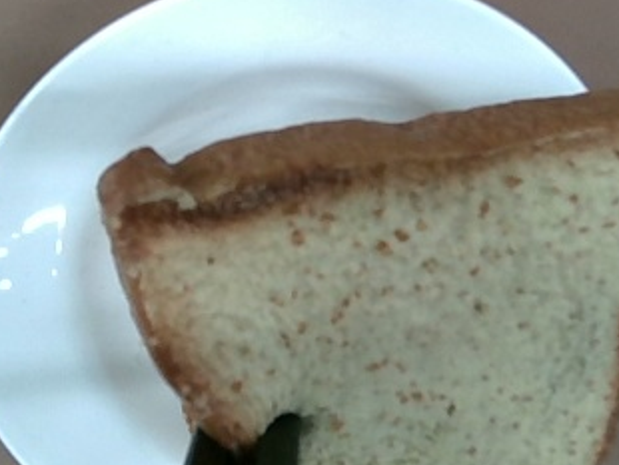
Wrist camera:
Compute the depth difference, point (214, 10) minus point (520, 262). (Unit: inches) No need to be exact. approx. 2 inches
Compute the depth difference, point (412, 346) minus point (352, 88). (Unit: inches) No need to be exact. approx. -3 inches
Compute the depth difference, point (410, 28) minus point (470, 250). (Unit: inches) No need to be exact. approx. 3 inches
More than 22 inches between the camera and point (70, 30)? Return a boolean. false
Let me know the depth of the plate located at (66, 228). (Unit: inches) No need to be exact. approx. 10 inches
